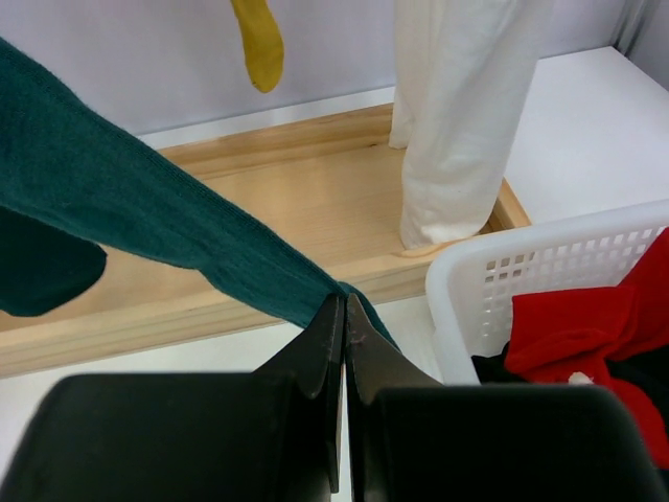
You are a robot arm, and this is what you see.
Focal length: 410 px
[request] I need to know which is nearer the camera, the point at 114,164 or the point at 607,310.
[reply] point at 114,164
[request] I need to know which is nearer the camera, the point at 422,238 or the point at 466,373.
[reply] point at 466,373
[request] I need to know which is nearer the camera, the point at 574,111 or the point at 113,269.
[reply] point at 113,269
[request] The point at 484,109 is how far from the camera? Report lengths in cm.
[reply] 24.7
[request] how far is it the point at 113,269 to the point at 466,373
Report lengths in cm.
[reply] 38.3
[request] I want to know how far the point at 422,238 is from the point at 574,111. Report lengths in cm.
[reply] 31.5
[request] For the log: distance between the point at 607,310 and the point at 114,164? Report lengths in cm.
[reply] 28.3
